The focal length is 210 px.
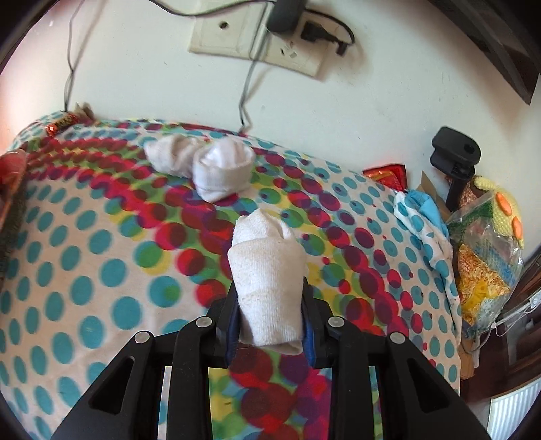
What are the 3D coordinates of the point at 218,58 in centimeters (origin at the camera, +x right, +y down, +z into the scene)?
(-6.5, -21.9, 19.2)

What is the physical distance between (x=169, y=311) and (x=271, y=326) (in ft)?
0.277

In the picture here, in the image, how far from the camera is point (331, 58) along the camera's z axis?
0.184m

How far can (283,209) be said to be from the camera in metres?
0.210

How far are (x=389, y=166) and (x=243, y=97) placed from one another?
24.7 cm

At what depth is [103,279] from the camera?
0.382ft

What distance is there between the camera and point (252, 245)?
9.7cm

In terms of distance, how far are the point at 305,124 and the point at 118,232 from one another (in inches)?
10.33

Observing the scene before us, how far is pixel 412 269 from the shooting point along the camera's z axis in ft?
0.689

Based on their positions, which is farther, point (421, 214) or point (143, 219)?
point (421, 214)

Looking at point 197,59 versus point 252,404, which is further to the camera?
point 197,59

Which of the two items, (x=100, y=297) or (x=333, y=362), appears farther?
(x=100, y=297)

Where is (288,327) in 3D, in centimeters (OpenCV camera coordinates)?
(0.8, 3.9, 7.6)

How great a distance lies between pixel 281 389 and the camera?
0.354 feet

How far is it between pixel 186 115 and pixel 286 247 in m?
0.274

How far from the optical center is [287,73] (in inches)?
8.22

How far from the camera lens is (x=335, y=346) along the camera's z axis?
0.220ft
